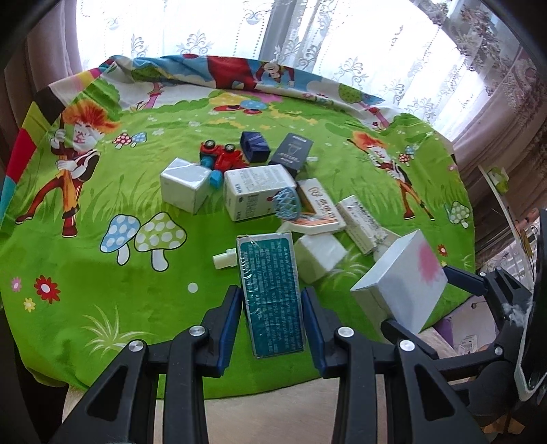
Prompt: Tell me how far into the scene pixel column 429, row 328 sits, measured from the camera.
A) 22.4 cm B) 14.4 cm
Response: A)

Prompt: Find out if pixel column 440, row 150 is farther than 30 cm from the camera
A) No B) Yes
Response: B)

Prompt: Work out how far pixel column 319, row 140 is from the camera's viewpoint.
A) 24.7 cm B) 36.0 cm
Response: B)

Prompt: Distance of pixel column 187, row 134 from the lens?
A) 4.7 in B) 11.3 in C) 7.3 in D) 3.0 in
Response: B)

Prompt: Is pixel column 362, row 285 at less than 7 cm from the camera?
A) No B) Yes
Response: A)

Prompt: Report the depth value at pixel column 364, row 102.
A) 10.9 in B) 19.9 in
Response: B)

